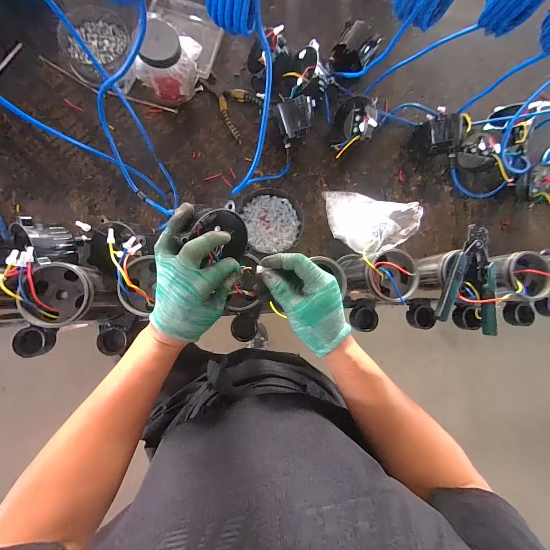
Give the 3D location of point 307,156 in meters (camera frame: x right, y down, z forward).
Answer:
(0.080, -0.289, 0.632)

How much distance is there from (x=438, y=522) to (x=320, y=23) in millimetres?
946

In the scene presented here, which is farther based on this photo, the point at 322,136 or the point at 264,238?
the point at 322,136

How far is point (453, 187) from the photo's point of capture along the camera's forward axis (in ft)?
2.192

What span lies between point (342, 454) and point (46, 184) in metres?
0.706

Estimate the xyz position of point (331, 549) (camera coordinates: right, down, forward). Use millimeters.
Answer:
(36, 176, 172)

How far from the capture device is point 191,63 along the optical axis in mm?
517

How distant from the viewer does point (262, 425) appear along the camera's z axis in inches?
12.04

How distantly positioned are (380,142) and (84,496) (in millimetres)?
811

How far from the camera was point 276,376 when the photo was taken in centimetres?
45.0

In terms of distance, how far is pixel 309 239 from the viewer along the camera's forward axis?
614mm

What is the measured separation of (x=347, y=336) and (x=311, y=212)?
0.369 meters

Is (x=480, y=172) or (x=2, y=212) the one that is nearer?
(x=2, y=212)

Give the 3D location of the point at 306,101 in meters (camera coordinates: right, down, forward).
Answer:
(0.067, -0.373, 0.553)

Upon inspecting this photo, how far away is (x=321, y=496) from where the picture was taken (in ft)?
0.676

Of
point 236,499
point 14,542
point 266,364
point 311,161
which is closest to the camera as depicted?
point 236,499

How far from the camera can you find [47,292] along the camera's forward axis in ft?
1.228

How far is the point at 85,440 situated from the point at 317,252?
501 mm

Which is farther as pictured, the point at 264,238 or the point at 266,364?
the point at 264,238

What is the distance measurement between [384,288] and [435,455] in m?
0.233

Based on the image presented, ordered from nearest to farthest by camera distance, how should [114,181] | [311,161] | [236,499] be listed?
[236,499]
[114,181]
[311,161]

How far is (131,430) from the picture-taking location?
31.3cm

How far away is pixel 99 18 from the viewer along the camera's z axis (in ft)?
1.799
